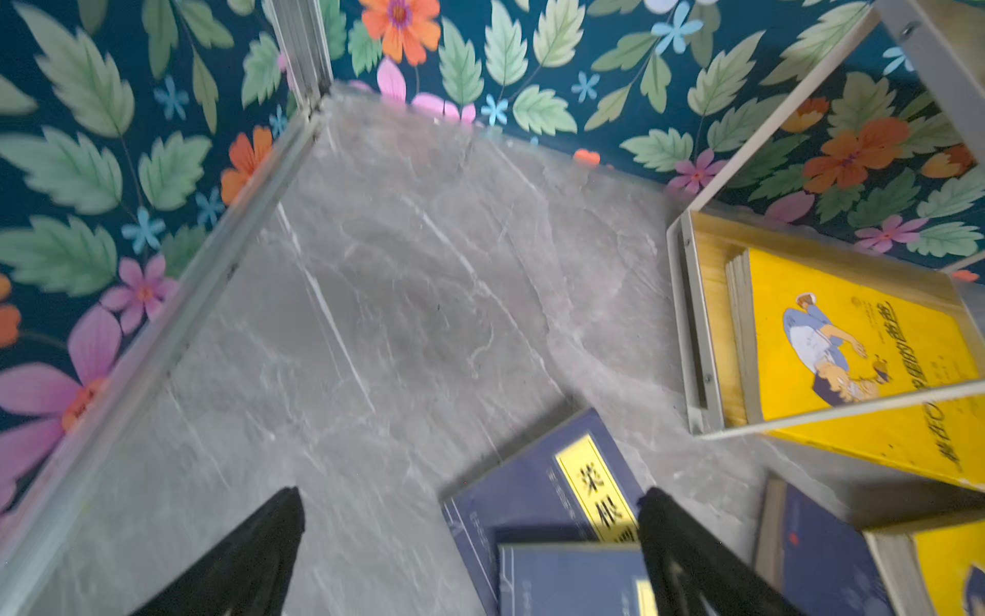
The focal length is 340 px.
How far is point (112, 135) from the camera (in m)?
0.246
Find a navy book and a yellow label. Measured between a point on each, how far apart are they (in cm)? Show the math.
Navy book: at (562, 493), depth ~ 24.0 cm
Yellow label: at (607, 509), depth ~ 23.9 cm
Offset in the image plane ~ 3.3 cm
Depth offset = 24.0 - 23.9 = 0.1 cm
Straight-line distance = sqrt(offset in the image plane**2 + depth offset**2) = sqrt(3.3**2 + 0.1**2) = 3.3 cm
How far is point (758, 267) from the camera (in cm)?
29.1
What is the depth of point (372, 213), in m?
0.331
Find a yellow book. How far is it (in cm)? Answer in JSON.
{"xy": [836, 343], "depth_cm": 28.0}
